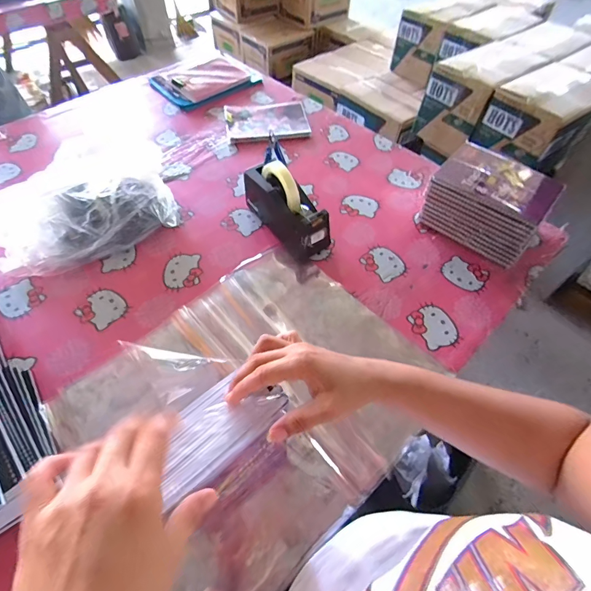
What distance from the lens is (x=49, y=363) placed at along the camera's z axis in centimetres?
55.9

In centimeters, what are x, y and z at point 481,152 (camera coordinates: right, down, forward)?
(36.8, -28.4, 71.8)

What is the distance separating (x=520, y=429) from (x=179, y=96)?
1096 millimetres

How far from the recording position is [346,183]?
837 mm

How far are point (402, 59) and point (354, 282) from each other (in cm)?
182.2

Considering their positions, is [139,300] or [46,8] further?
[46,8]

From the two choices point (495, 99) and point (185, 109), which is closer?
point (185, 109)

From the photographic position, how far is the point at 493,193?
2.104 ft

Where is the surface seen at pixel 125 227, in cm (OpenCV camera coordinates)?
(-32.8, -13.1, 67.1)

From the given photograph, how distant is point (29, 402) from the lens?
1.652 ft

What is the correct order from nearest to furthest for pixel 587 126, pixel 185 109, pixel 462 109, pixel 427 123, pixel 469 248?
pixel 469 248 < pixel 185 109 < pixel 587 126 < pixel 462 109 < pixel 427 123

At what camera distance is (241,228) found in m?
0.740

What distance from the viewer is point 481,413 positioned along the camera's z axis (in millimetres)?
339

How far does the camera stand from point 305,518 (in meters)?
0.458

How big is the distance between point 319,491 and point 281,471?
0.055m

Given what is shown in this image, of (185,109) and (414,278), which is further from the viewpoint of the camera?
(185,109)

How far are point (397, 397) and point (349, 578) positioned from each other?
15.7 centimetres

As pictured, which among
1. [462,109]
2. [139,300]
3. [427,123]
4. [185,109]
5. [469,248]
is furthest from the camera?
[427,123]

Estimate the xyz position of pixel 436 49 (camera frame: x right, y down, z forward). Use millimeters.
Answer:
(684, -1202, 1742)

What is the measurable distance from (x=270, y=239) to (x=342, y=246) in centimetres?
14.6

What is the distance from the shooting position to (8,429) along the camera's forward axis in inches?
17.07

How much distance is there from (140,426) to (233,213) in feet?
1.977

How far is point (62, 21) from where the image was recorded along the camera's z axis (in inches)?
58.91
